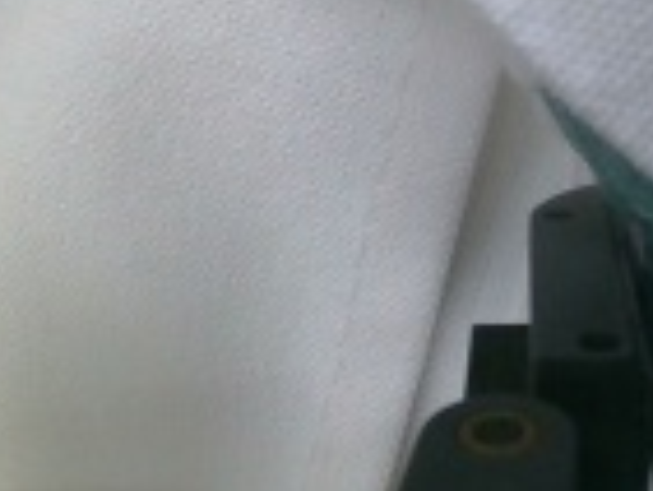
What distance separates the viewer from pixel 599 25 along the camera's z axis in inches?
2.77

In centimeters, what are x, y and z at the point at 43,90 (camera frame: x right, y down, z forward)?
(-2.5, -1.4, 9.8)

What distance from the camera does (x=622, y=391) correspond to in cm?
7.7

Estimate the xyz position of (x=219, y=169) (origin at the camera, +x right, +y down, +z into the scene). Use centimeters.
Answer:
(-0.9, -0.7, 9.7)

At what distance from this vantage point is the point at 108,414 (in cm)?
10.5

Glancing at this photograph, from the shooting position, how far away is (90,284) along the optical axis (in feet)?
0.33

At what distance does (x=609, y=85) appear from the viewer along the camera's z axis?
0.238 feet

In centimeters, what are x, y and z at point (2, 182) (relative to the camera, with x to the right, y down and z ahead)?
(-2.8, -0.6, 9.9)

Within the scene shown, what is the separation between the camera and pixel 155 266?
10.0 cm

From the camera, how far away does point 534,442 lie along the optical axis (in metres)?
0.07

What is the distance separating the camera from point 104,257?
0.10 meters

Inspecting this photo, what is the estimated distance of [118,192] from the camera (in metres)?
0.10
